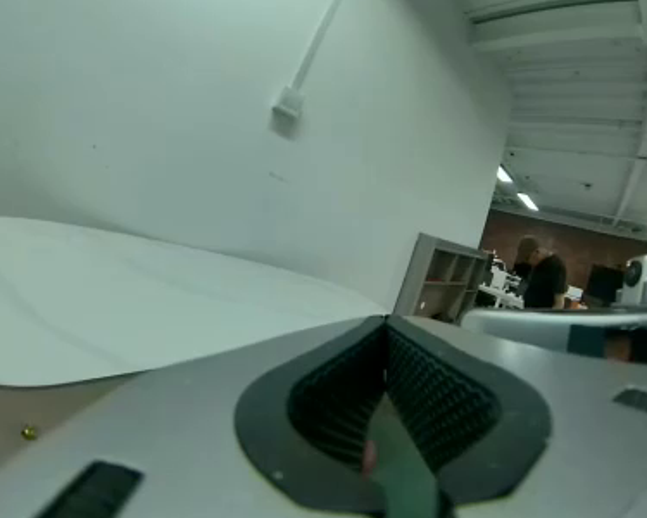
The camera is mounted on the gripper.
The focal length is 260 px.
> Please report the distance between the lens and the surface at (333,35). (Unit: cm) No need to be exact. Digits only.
81
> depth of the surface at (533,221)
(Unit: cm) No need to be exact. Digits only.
424
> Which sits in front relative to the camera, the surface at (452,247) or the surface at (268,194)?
surface at (268,194)
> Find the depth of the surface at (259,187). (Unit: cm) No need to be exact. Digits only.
93
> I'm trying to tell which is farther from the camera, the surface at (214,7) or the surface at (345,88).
surface at (345,88)
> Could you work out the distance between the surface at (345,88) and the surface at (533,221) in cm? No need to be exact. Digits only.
537
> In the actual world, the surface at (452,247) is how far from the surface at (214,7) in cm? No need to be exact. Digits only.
174
